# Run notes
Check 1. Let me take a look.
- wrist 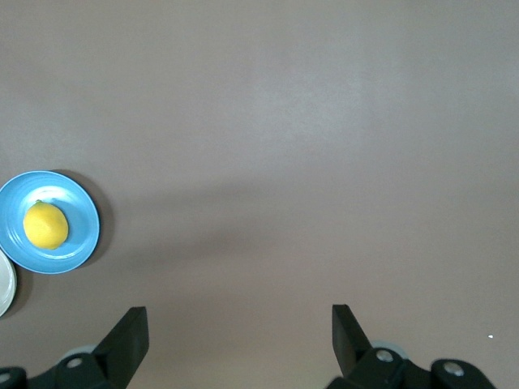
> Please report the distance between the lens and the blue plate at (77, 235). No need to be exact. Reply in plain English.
The camera is 23 in from the blue plate at (77, 235).
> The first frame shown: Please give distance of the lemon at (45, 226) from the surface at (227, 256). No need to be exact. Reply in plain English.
Best guess: 13 in.
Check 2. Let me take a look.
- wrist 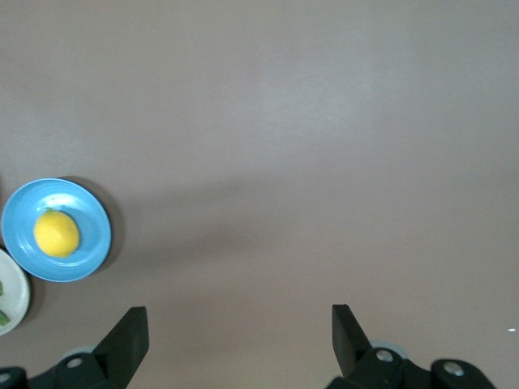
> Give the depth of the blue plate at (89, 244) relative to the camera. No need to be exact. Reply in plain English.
It's about 23 in away.
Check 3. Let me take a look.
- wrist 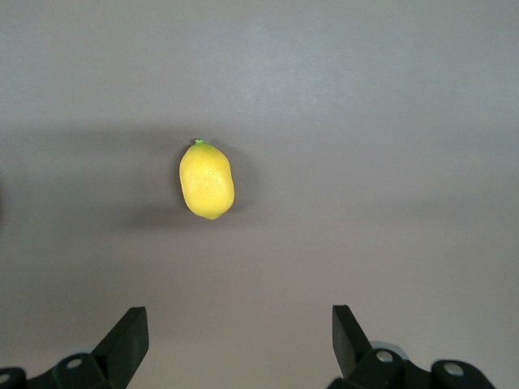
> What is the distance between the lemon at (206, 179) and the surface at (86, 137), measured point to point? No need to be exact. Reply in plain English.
Around 6 in.
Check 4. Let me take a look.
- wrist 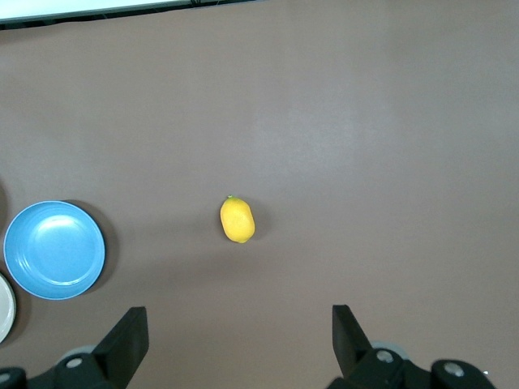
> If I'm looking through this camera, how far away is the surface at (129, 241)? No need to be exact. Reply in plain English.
The surface at (129, 241) sits about 25 in away.
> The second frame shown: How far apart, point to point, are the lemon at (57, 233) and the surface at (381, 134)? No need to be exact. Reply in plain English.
Somewhere around 23 in.
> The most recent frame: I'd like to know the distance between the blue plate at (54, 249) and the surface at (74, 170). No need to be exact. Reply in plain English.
Looks like 7 in.
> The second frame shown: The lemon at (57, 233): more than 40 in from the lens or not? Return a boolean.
false
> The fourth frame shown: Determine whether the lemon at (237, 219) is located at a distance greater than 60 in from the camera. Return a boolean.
false
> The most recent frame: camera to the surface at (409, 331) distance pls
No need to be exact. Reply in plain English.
Its depth is about 25 in.
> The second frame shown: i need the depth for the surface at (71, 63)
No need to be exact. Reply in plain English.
I'd estimate 22 in.
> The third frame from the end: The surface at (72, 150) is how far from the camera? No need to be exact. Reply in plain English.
Maybe 23 in.
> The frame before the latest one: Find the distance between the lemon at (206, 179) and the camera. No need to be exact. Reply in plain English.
The depth is 13 in.
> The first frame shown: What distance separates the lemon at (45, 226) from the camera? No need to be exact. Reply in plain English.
Somewhere near 21 in.
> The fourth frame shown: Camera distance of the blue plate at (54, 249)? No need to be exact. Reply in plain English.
That's 24 in.
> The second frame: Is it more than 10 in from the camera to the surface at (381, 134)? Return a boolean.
true
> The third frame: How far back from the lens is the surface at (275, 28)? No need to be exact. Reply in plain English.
It's roughly 14 in from the lens.
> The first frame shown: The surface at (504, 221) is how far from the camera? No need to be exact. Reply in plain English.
Estimated at 24 in.
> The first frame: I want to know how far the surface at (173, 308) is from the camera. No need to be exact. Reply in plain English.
About 25 in.
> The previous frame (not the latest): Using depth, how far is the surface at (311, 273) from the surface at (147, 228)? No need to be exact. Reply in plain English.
Estimated: 9 in.
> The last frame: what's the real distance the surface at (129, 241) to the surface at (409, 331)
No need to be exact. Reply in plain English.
My estimate is 24 in.
